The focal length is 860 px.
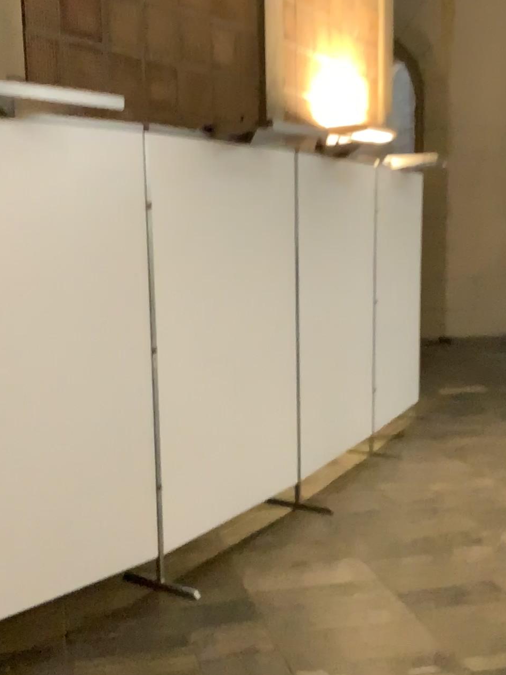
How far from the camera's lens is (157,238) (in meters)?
3.59

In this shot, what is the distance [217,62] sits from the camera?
4418mm

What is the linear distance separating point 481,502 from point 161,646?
86.1 inches

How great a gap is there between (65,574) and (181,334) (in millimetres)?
1116

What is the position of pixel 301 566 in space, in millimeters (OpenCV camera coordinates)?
(221, 1042, 3876)

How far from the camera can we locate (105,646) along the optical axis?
3177 mm

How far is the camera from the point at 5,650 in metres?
3.14

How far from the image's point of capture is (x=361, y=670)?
296 centimetres

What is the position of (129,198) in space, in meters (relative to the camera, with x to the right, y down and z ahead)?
(-0.49, -0.56, 3.45)

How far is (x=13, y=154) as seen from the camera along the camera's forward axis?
3028 millimetres

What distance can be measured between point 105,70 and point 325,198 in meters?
1.59

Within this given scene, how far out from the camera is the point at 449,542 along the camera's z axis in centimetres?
411

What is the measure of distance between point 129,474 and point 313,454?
163 centimetres

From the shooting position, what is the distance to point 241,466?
4.27 meters

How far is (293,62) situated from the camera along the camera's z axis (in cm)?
483

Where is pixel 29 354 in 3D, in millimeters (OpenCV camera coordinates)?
(-818, 63, 3138)

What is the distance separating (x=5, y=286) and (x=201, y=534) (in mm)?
1588

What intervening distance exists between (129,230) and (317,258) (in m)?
1.62
